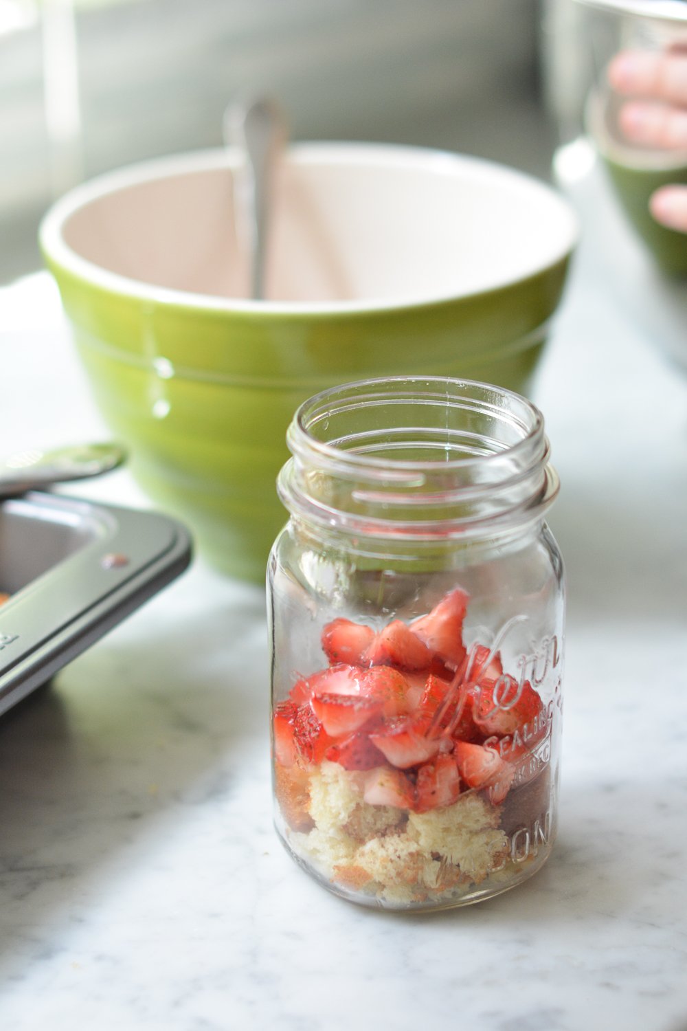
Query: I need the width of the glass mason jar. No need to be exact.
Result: Just about 8 cm.
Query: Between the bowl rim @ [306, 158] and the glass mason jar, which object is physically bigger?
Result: That would be the bowl rim.
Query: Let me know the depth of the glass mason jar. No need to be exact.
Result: About 51 cm.
